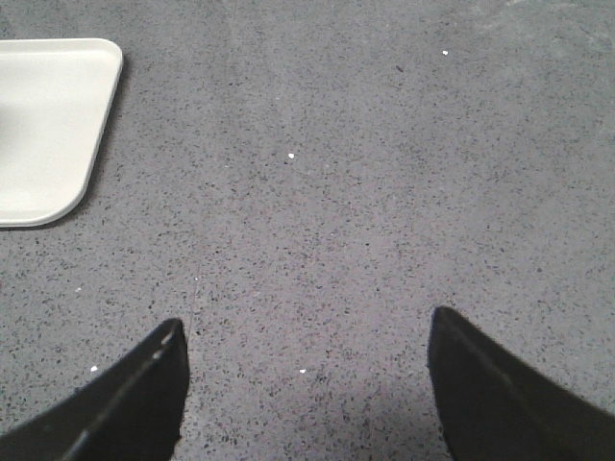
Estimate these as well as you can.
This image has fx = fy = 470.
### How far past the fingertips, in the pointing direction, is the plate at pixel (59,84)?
Approximately 0.358 meters

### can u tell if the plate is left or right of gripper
Left

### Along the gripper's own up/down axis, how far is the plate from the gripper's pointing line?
Up 0.033 meters

